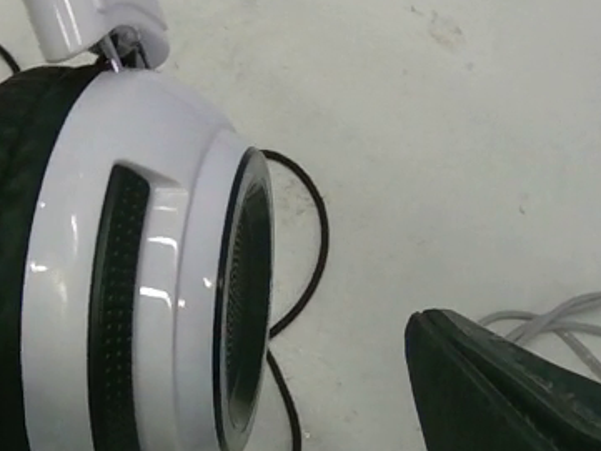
(1) Of the spot at pixel (325,363) and the spot at pixel (188,193), which is a longer way from the camera?
A) the spot at pixel (325,363)
B) the spot at pixel (188,193)
Solution: A
(2) Determine the distance from the spot at pixel (383,248) to the spot at pixel (456,302).
A) 4.8 cm
B) 3.1 cm
Solution: A
(3) What is the distance between the camera and the spot at pixel (383,248)?
A) 70.4 cm
B) 40.9 cm
C) 23.7 cm
Solution: B
(4) How far is it from the spot at pixel (540,436) over to the spot at pixel (325,363)?
A) 29.5 cm
B) 51.0 cm
Solution: A
(5) Less than 30 cm between the lens and the spot at pixel (495,138)?
A) Yes
B) No
Solution: B
(6) Say the depth of the spot at pixel (456,302).
A) 40.4 cm
B) 22.3 cm
Solution: A
